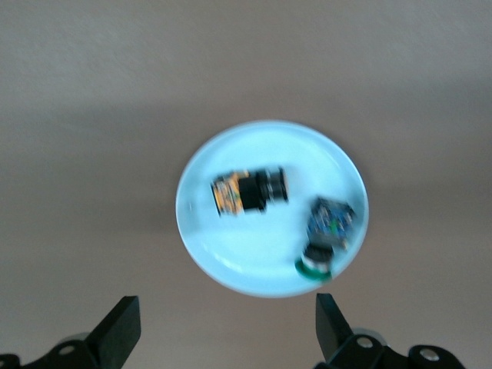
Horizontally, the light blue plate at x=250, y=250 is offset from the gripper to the right.
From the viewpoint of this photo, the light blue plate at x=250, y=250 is thirty-two centimetres away.
